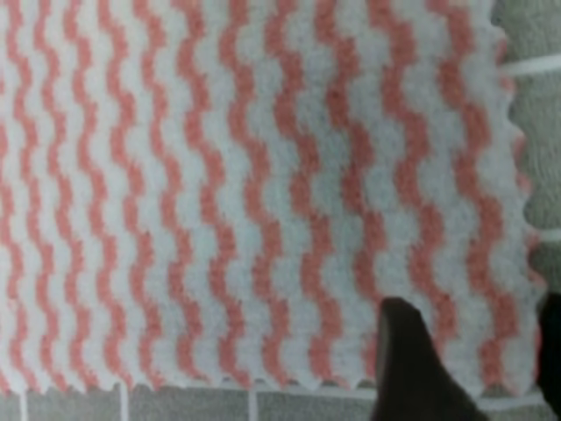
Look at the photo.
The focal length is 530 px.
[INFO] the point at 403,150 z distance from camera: 0.13 m
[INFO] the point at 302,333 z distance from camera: 0.15 m
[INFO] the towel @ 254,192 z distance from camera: 0.15 m
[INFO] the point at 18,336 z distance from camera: 0.20 m
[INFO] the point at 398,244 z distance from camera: 0.14 m
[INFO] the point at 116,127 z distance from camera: 0.17 m
